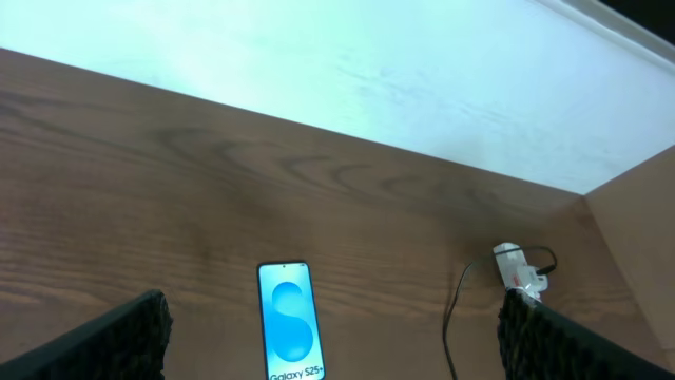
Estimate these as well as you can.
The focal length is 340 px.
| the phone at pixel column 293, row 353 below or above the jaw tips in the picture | Below |
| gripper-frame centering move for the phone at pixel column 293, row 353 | Left by 2.3 inches / down by 12.1 inches |
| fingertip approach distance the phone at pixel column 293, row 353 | 9.1 inches |
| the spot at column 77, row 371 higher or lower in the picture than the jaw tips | Lower |
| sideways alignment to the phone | Left by 2.3 inches |
